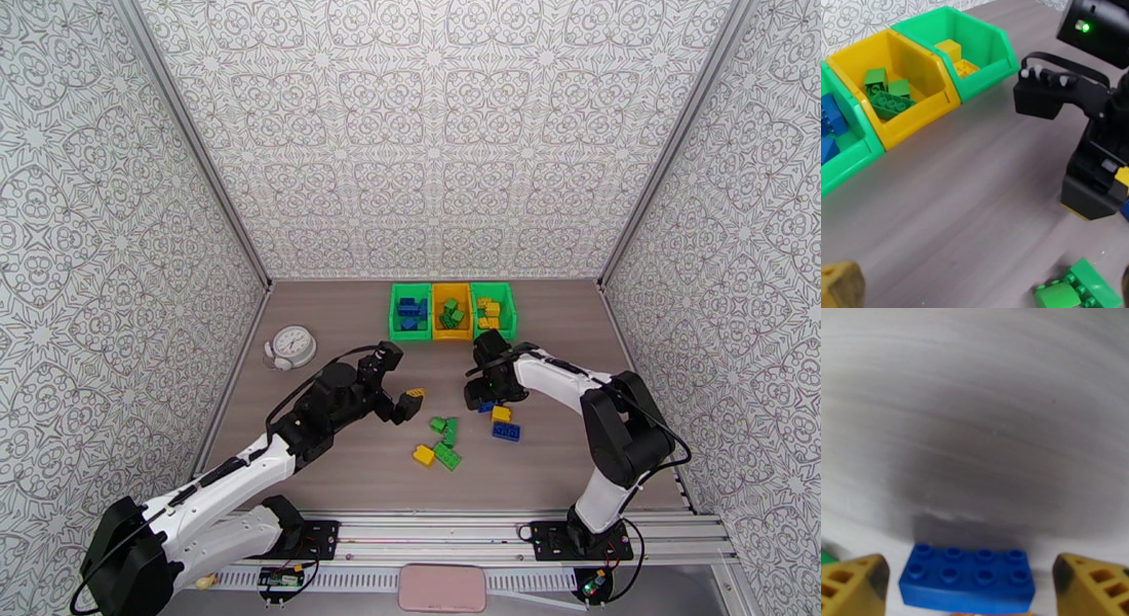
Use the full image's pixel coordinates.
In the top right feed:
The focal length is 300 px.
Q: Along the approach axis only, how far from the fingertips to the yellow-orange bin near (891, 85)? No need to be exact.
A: 0.36 meters
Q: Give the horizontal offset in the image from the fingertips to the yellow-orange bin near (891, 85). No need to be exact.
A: left 0.15 meters
